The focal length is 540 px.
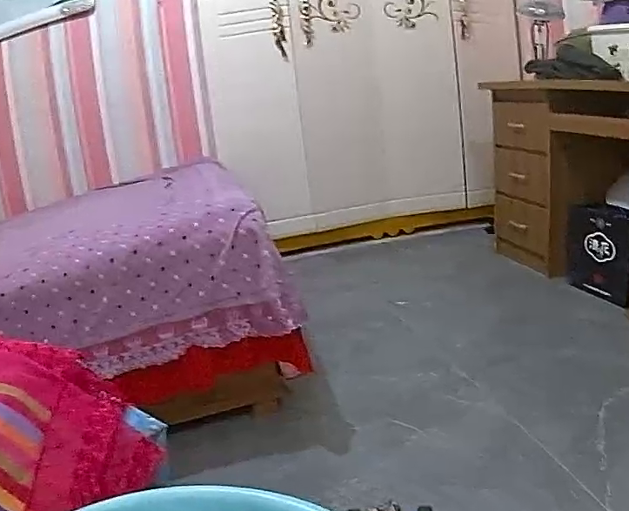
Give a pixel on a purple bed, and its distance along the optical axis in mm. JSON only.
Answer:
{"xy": [53, 265], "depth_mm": 1032}

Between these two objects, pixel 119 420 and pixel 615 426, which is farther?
pixel 615 426

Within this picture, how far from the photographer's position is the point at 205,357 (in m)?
1.12

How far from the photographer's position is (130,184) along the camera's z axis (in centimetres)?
243.1

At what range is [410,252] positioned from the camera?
7.777ft

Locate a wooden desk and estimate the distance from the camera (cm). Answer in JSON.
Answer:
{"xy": [602, 159], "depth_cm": 174.0}

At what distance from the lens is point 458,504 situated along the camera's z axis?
0.86 m

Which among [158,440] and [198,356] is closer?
[158,440]

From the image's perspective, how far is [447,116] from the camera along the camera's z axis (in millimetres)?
2593

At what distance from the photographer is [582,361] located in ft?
4.15

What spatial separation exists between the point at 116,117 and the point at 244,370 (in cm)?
217.0

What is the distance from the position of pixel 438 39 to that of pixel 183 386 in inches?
83.84

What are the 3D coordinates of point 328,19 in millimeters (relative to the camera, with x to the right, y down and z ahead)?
(33, -1122, 2365)

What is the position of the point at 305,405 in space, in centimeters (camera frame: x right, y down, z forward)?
(-2.4, 36.1, 126.8)

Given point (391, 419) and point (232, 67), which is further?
point (232, 67)

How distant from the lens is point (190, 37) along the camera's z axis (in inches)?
110.54

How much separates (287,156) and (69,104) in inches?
52.80

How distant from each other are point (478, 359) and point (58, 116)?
101.11 inches

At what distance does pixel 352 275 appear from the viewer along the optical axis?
2155 millimetres
